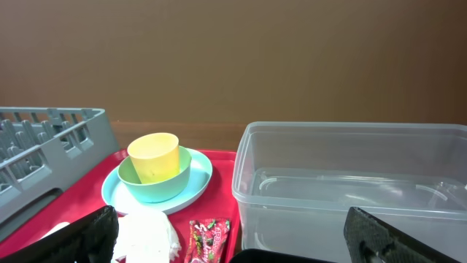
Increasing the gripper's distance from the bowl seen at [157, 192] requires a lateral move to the right.
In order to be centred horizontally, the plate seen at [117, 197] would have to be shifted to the right.
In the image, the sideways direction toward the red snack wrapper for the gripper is left.
